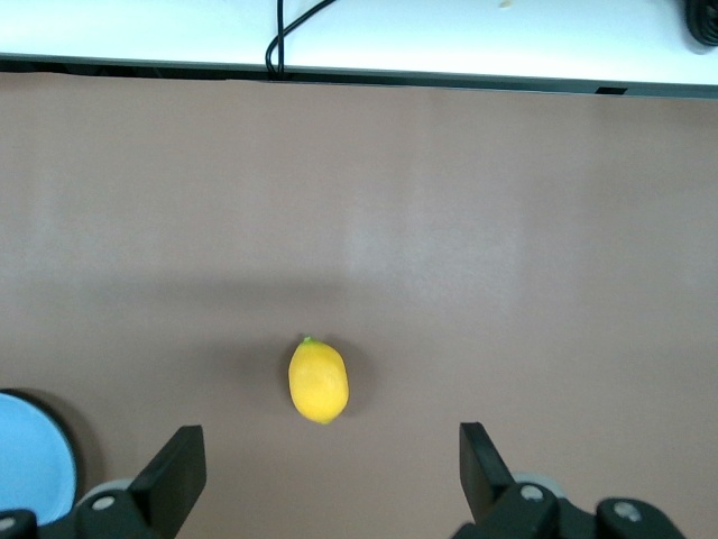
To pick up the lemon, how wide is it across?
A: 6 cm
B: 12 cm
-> A: 6 cm
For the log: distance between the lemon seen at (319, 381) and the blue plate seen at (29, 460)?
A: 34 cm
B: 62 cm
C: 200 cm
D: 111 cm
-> A: 34 cm
